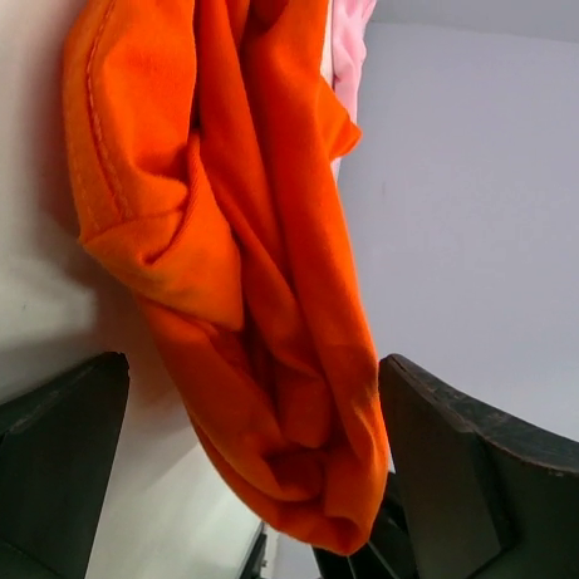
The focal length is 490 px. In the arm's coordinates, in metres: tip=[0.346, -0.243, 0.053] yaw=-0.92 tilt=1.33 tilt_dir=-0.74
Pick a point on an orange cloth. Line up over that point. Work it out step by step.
Orange cloth: at (207, 126)
Spot straight below the gripper: (254, 361)
Gap right in the image ≈ 0.026 m (measured in the arm's xy plane; from this camera angle, the point appears left of the landing spot)
Gap up in the image ≈ 0.061 m
Image right, in the arm's axes = (cos(yaw), sin(yaw)) = (cos(-0.92), sin(-0.92)) = (0.606, -0.796)
Image up, in the arm's axes = (-sin(yaw), cos(yaw)) = (0.796, 0.606)
Move = gap right × image right + gap up × image up = 0.026 × (0.606, -0.796) + 0.061 × (0.796, 0.606) = (0.064, 0.016) m
Goal = tip + move = (0.346, -0.243) + (0.064, 0.016) = (0.410, -0.227) m
Length of the move = √(0.064² + 0.016²) = 0.066 m
Lined up to begin with (within 0.02 m)? 0.066 ≥ 0.02, so no
